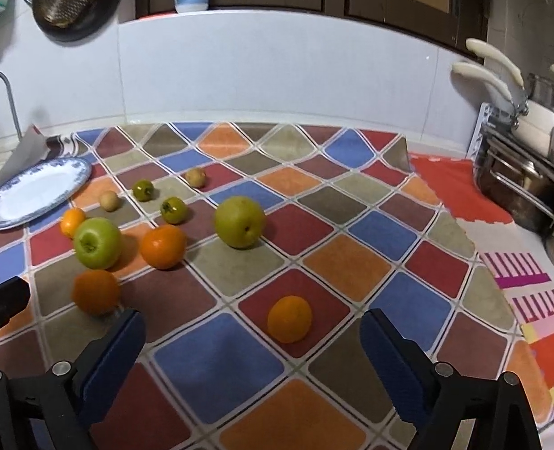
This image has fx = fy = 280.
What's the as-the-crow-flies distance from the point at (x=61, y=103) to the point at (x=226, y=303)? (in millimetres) About 551 mm, straight-line.
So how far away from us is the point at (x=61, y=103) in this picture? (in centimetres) Maybe 40.7 cm.
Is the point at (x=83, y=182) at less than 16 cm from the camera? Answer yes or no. no
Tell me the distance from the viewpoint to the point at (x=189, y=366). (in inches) It's about 6.5 in away.
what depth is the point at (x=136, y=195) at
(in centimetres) Around 30.8 cm.
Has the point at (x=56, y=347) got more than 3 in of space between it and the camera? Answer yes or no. yes
